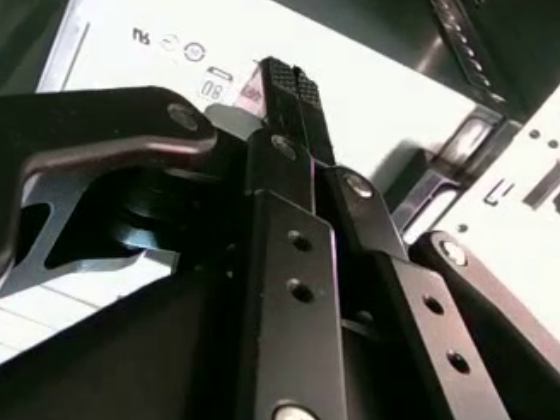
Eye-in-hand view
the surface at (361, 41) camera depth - 20.6 cm
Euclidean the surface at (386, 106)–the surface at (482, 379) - 14.3 cm
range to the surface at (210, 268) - 9.3 cm
